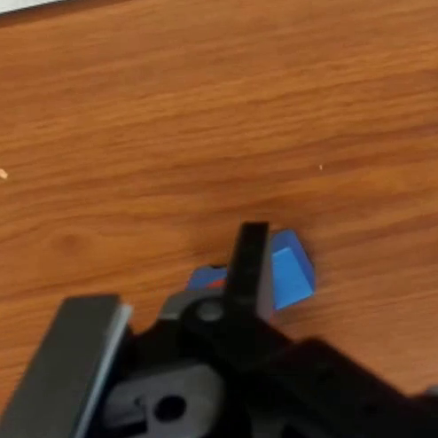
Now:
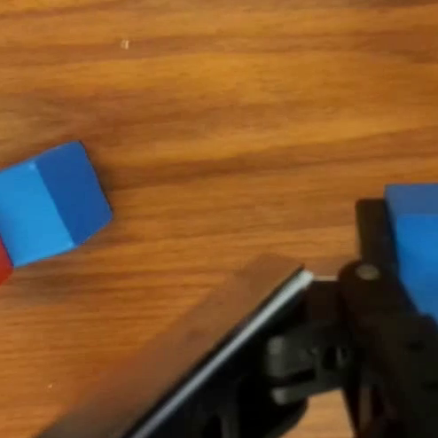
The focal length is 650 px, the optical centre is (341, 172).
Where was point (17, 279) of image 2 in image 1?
hidden
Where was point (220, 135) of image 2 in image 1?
[379, 213]
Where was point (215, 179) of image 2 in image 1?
[377, 240]
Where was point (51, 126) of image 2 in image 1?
[273, 221]
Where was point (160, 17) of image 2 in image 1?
[341, 149]
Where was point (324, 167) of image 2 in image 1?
out of view
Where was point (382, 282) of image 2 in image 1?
on the gripper
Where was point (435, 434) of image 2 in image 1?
on the gripper
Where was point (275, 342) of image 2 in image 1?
on the gripper
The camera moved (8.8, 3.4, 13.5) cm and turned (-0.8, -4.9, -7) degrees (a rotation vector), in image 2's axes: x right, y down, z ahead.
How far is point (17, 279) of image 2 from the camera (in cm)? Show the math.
In image 1: hidden, so can't triangulate
Depth: about 23.7 cm
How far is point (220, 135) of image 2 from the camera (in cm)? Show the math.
In image 1: (379, 213)
Lens distortion: small
Corrected for the turn = (379, 213) rotated by (0.8, 4.9, 7) degrees = (430, 212)
Parallax in x = 430 - 220 = 210 px
Pixels from centre = 430 - 341 = 89 px
Depth = (focal length * move right - pixels from centre * move ahead) / parallax = (650 * 8.8 - 89 * 13.5) / 210 = (5720 - 1201.5) / 210 = 4518.5 / 210 = 21.5 cm
